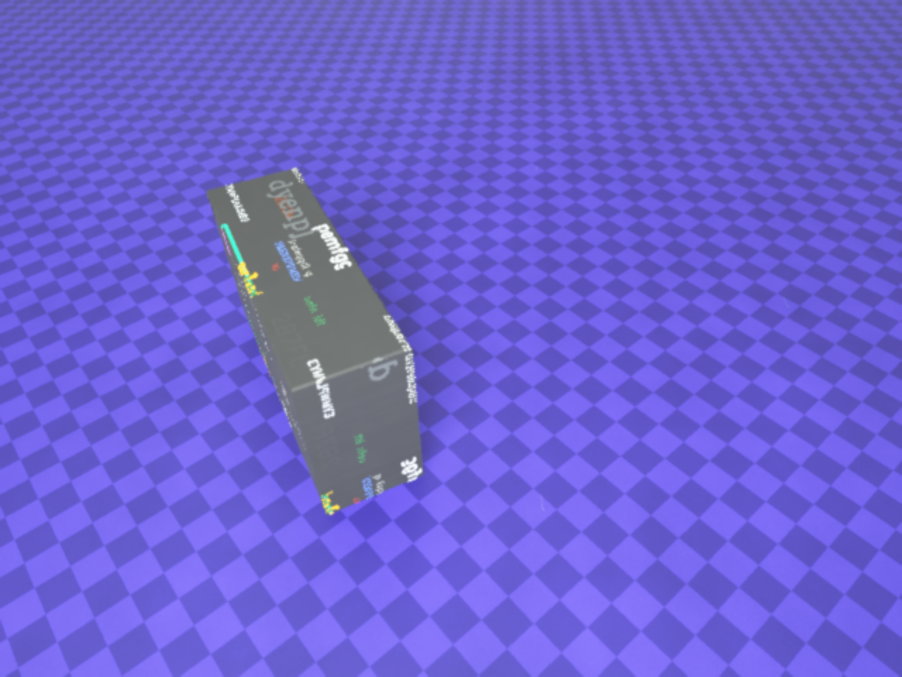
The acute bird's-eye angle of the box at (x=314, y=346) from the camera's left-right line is 64 deg.
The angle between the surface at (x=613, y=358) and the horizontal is 0 deg.
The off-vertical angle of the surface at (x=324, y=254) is 90 deg.
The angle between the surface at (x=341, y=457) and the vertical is 0 deg.
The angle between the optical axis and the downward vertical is 46 deg.
